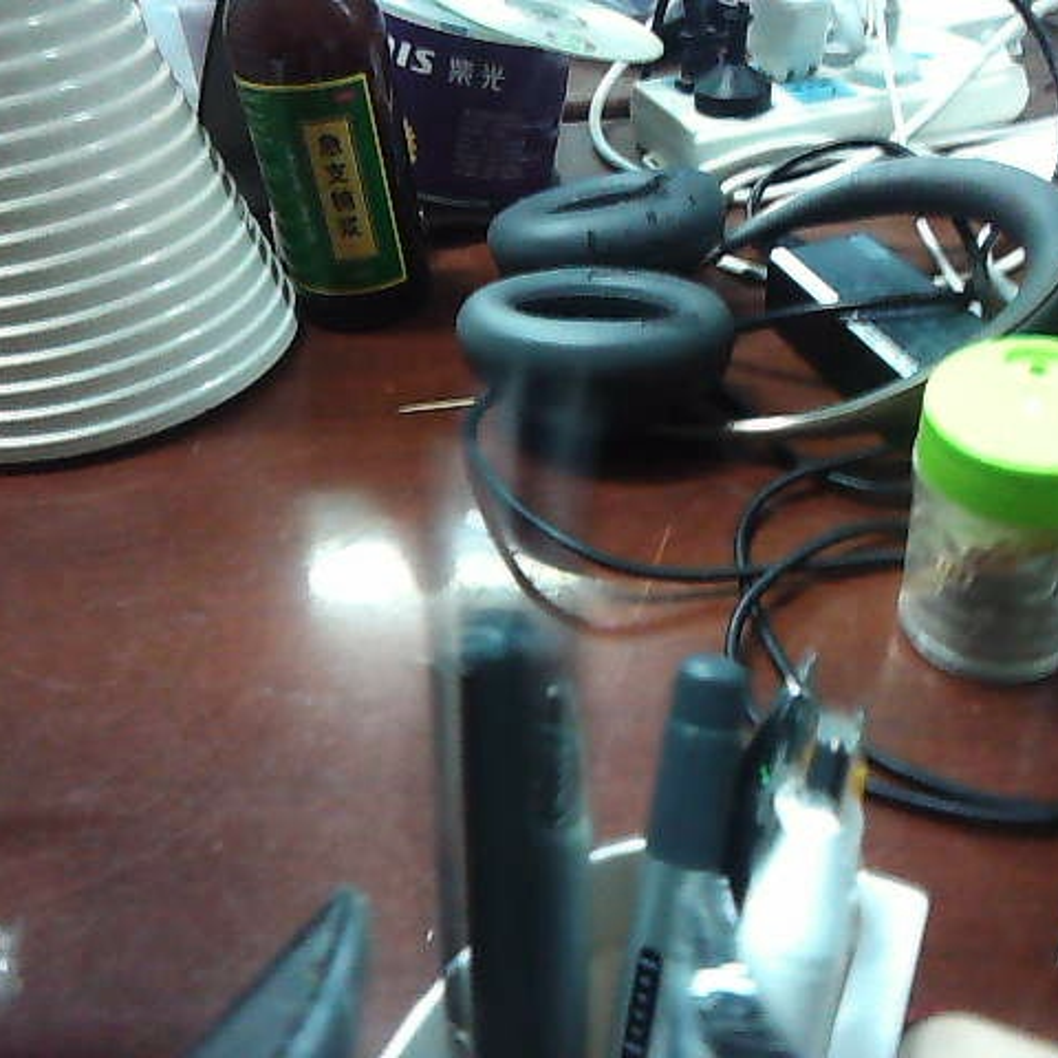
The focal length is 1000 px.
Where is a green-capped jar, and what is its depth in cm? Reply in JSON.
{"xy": [1037, 424], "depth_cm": 23.0}
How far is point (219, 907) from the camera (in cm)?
23.9
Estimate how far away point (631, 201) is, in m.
0.395
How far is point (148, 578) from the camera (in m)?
0.329
